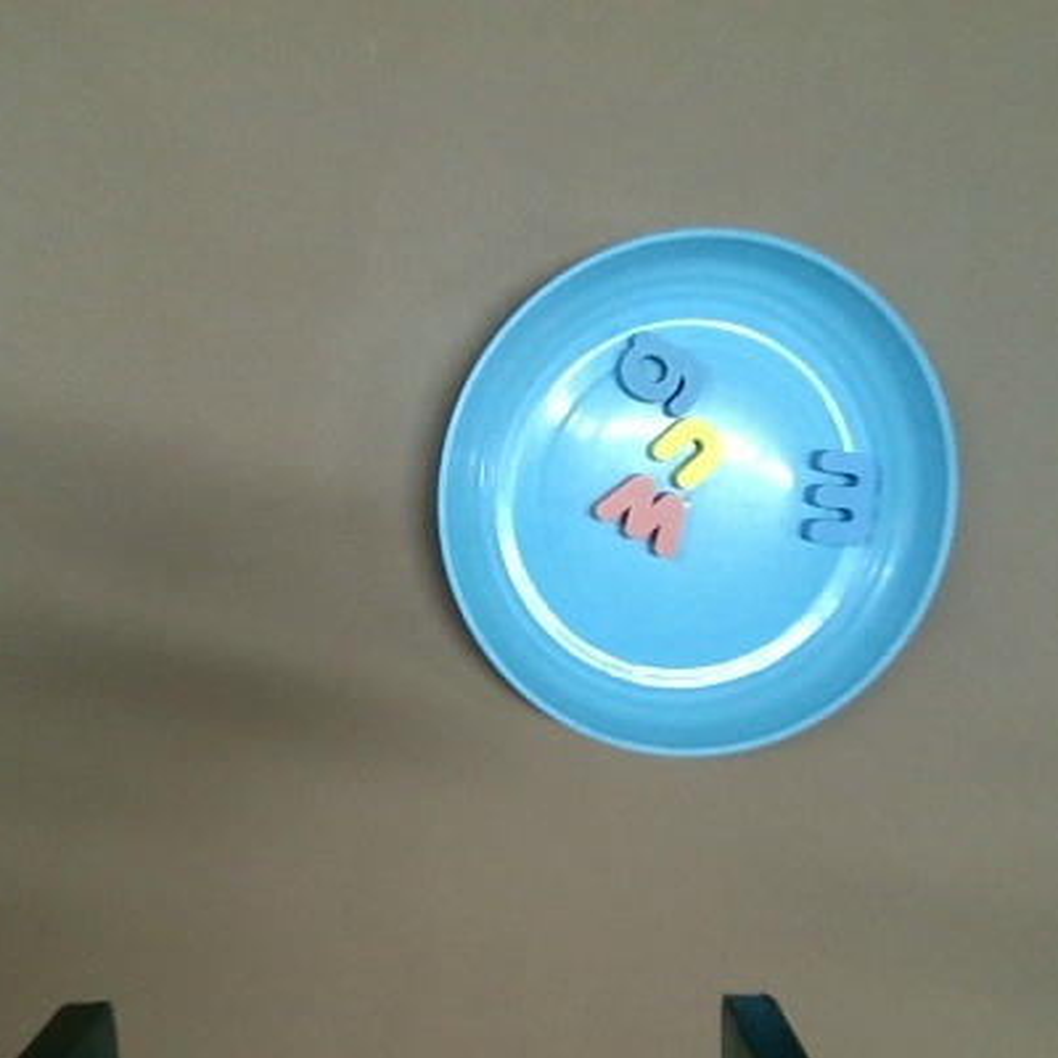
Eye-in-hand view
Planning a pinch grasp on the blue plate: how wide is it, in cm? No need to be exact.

20 cm

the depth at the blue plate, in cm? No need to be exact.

40 cm

